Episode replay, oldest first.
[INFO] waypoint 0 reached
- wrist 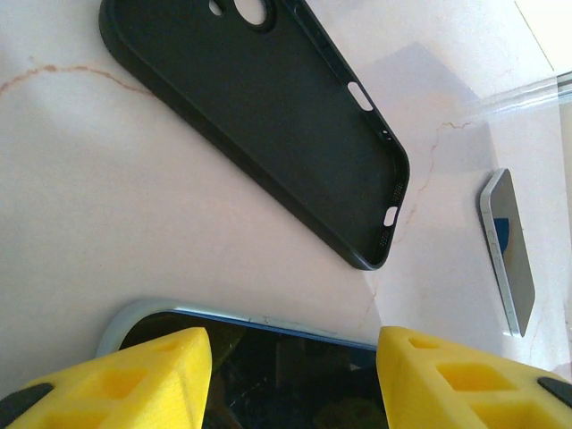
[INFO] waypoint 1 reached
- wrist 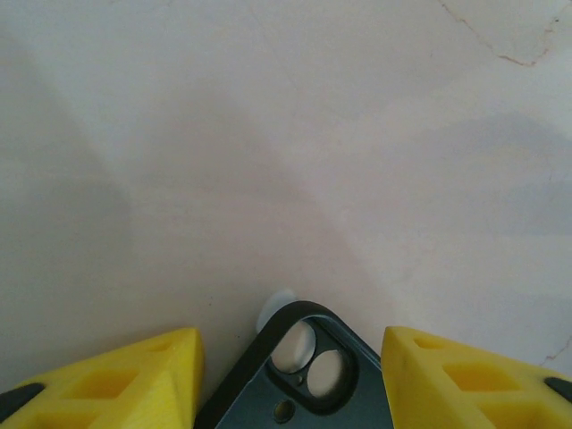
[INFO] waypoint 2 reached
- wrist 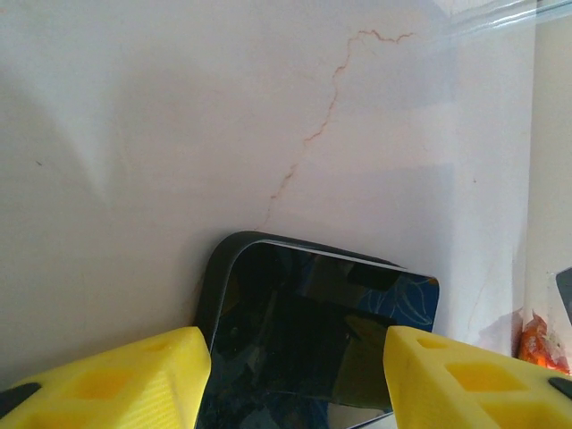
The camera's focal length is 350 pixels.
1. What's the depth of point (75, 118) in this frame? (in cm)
Approx. 7.8 centimeters
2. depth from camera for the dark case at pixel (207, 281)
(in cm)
Approx. 10.3 centimeters
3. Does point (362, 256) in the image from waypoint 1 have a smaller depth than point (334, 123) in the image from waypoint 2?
Yes
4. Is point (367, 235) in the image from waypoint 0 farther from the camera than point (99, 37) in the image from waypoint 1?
Yes
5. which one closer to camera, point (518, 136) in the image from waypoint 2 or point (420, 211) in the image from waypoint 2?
Point (420, 211) in the image from waypoint 2
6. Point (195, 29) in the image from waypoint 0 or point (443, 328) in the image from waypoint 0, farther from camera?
Point (443, 328) in the image from waypoint 0
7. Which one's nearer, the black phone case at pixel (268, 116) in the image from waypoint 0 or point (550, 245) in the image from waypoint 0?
The black phone case at pixel (268, 116) in the image from waypoint 0
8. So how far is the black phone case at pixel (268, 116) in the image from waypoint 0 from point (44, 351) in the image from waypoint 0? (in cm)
Approx. 10.0 centimeters
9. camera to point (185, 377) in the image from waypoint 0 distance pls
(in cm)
Approx. 7.4 centimeters
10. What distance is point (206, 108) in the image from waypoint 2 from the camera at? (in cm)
Approx. 10.3 centimeters
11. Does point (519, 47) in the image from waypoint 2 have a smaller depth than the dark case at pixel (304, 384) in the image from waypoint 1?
No
